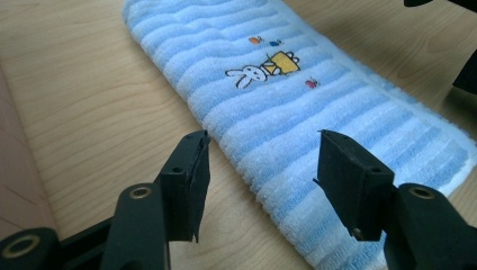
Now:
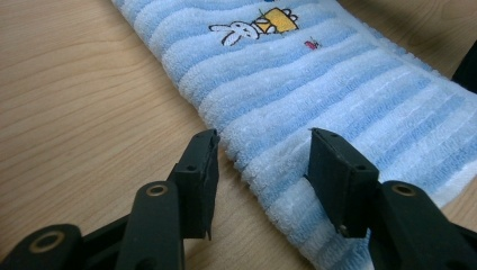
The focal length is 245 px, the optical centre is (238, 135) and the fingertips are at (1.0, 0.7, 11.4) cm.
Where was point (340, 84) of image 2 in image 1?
[335, 119]
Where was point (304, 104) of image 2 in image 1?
[305, 136]
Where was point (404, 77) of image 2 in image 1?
[390, 111]
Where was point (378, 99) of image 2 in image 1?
[367, 132]
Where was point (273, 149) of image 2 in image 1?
[281, 174]
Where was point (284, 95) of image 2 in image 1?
[288, 129]
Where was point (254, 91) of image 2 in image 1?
[265, 127]
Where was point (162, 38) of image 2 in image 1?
[188, 84]
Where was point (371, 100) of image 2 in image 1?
[362, 133]
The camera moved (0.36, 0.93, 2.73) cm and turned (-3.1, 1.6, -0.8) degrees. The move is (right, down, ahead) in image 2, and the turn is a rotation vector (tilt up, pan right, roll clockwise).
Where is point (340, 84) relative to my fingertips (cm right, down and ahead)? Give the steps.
Match in image 1: (335, 119)
Lens distortion: small
With the camera's turn undone = (335, 119) rotated by (3.1, -1.6, 0.8) degrees = (328, 107)
Shift in y = 107 - 84 = 23 px
Pixels from centre = 107 - 135 = -28 px
Depth = (focal length · move down - pixels from centre · move ahead) / shift = (245 · 0.93 - (-28) · 2.73) / 23 = (227.85 - (-76.44)) / 23 = 304.29 / 23 = 13.2 cm
Right of the camera = (x - centre x) · depth / focal length = (340 - 238) · 13.2 / 245 = 5.5 cm
Down from the camera = (y - centre y) · depth / focal length = (84 - 135) · 13.2 / 245 = -2.7 cm
Offset = (right, down, depth) - fingertips = (5.5, -2.7, 13.2) - (1.0, 0.7, 11.4) = (4.5, -3.4, 1.8) cm
Between the fingers? no
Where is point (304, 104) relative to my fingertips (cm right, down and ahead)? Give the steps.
Match in image 1: (305, 136)
Lens distortion: small
With the camera's turn undone = (305, 136) rotated by (3.1, -1.6, 0.8) degrees = (298, 124)
Shift in y = 124 - 104 = 20 px
Pixels from centre = 124 - 135 = -11 px
Depth = (focal length · move down - pixels from centre · move ahead) / shift = (245 · 0.93 - (-11) · 2.73) / 20 = (227.85 - (-30.03)) / 20 = 257.88 / 20 = 12.9 cm
Right of the camera = (x - centre x) · depth / focal length = (304 - 238) · 12.9 / 245 = 3.5 cm
Down from the camera = (y - centre y) · depth / focal length = (104 - 135) · 12.9 / 245 = -1.6 cm
Offset = (right, down, depth) - fingertips = (3.5, -1.6, 12.9) - (1.0, 0.7, 11.4) = (2.5, -2.3, 1.5) cm
Between the fingers? no
